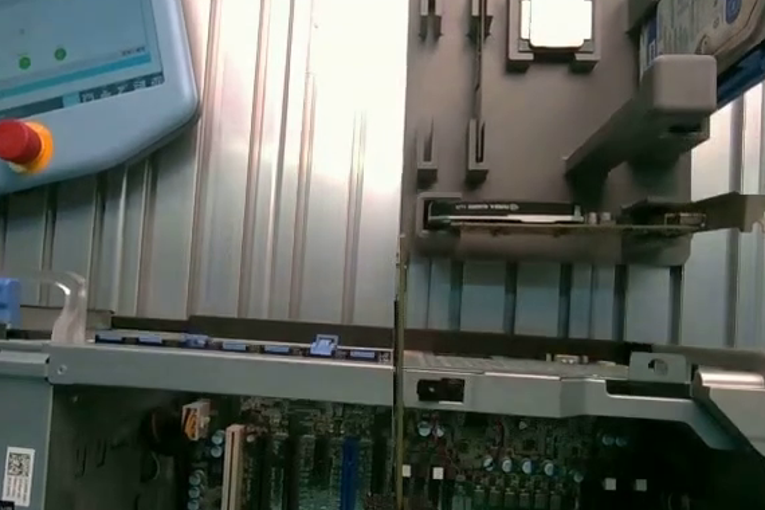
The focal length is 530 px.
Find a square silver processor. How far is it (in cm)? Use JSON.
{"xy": [554, 14], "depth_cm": 37.4}
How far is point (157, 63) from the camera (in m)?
0.370
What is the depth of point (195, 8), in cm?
40.8
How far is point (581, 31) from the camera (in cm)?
37.3
